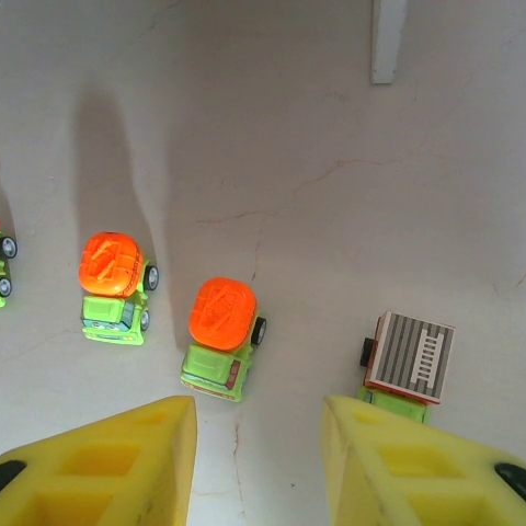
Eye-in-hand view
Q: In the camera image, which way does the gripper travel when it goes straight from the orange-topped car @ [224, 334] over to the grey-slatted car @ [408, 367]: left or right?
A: Right
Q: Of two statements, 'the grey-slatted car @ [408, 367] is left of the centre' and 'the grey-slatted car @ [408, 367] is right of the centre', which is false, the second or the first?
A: The first
